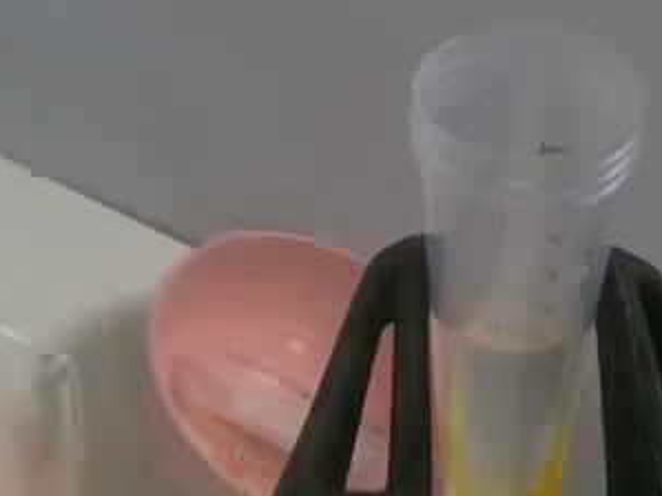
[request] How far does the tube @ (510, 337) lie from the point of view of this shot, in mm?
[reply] 116
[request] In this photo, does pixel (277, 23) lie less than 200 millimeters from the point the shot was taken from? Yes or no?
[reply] No
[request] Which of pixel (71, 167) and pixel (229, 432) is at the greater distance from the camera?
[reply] pixel (71, 167)
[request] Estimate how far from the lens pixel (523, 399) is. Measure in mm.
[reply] 125
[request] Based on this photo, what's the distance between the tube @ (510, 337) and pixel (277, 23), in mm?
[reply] 256
